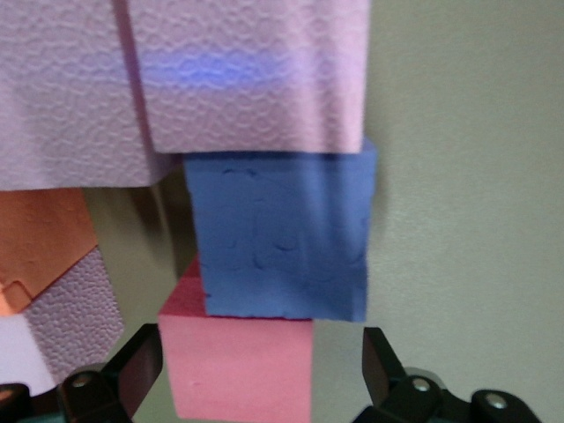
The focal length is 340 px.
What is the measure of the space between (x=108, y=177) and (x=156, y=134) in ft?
0.07

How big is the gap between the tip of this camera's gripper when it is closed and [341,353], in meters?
0.06

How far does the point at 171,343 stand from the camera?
5.25 inches

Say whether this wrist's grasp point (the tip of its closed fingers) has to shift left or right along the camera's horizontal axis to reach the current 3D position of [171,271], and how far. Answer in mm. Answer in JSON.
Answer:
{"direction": "left", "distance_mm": 53}

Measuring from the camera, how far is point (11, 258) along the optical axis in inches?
5.18

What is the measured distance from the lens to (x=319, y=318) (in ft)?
0.40

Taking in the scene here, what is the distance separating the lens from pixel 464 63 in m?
0.14

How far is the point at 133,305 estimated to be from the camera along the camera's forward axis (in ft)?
0.66

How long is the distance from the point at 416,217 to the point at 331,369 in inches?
4.33

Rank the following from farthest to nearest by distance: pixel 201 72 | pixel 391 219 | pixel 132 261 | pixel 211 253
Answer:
pixel 132 261 → pixel 391 219 → pixel 211 253 → pixel 201 72

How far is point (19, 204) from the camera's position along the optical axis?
0.14 m

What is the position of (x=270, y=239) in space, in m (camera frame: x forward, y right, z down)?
(0.112, -0.005, 0.008)

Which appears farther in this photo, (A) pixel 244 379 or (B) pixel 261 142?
(A) pixel 244 379

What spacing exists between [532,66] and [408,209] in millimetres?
75

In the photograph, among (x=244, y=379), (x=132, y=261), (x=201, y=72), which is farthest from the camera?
(x=132, y=261)

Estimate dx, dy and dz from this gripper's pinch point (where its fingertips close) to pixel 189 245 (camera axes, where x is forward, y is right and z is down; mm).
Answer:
(18, -40, -46)

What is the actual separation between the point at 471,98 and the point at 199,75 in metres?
0.11

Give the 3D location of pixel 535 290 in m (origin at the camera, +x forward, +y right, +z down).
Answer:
(0.176, 0.130, 0.039)

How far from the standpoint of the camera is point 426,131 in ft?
0.49

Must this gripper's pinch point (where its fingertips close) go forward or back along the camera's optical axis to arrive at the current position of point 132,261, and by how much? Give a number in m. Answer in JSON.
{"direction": "forward", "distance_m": 0.025}

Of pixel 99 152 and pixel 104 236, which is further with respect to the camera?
pixel 104 236

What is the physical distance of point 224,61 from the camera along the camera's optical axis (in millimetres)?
87

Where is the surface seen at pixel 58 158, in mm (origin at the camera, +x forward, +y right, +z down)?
(101, -68, -17)

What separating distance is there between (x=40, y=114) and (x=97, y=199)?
86 millimetres

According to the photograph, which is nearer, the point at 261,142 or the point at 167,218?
the point at 261,142

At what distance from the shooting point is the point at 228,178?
10.4cm

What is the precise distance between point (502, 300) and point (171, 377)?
0.17 metres
